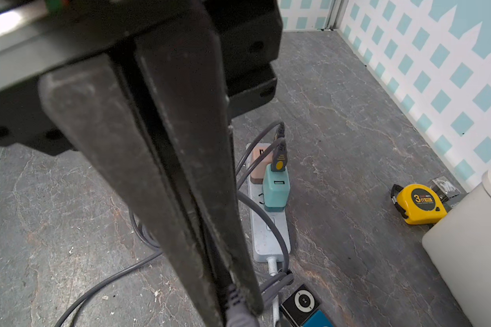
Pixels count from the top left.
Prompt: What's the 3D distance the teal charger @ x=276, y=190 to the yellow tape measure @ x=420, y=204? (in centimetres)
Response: Straight line: 22.0 cm.

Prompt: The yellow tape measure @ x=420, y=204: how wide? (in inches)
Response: Something like 2.6 in.

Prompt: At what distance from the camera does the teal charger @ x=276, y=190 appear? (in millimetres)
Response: The camera is 310 mm from the teal charger @ x=276, y=190.

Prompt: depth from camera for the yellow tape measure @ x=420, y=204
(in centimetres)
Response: I'd estimate 37.3 cm.

